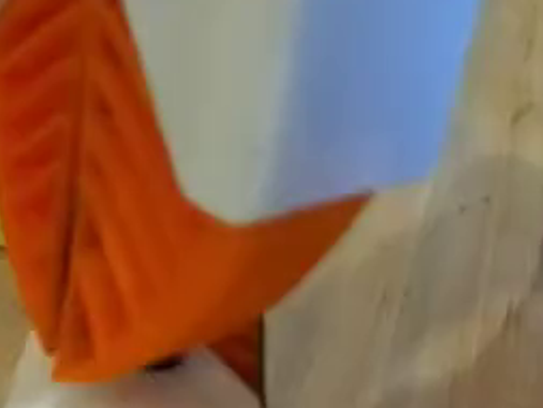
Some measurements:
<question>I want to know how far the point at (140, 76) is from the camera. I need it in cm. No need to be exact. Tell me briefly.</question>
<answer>Somewhere near 11 centimeters.</answer>
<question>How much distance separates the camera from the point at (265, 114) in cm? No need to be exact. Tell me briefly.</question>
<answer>9 centimeters from the camera.</answer>
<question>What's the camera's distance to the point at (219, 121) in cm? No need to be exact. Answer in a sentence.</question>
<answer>It's roughly 9 centimeters from the lens.</answer>
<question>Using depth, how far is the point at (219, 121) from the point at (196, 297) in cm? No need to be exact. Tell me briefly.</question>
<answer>Around 3 centimeters.</answer>
